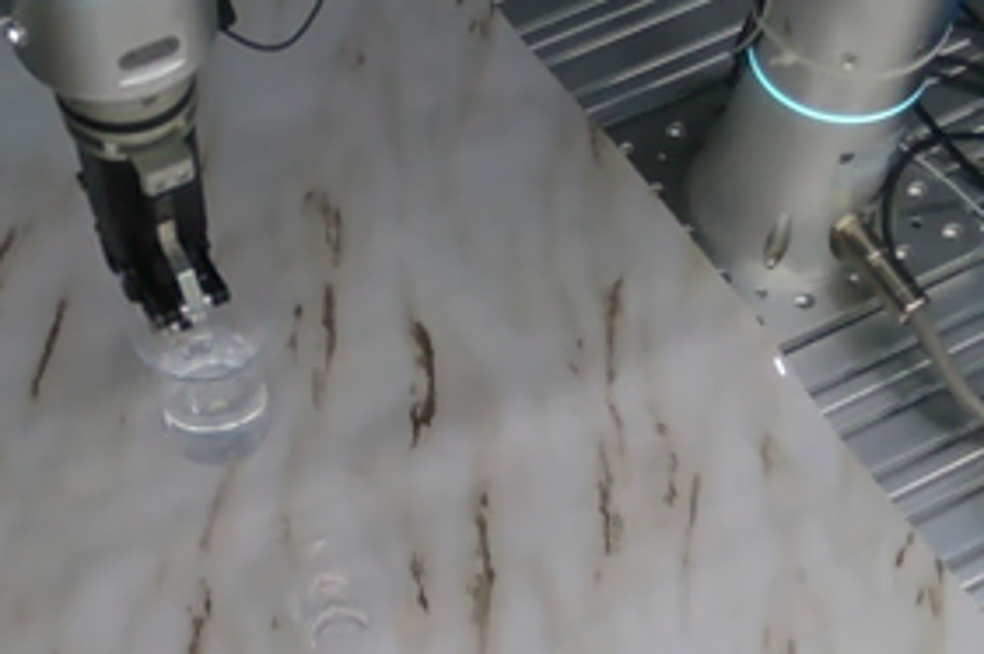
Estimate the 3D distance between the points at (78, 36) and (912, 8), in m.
0.544
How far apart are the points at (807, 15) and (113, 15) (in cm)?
50.5
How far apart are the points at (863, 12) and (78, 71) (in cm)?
51.5
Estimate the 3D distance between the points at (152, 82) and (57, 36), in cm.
4.9
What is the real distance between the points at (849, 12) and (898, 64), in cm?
6.2
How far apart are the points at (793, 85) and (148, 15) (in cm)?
52.0
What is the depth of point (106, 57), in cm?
72.0
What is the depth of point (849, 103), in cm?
106.7
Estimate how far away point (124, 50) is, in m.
0.718
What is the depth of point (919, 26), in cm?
101.2
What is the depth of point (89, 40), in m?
0.710
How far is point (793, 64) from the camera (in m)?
1.058
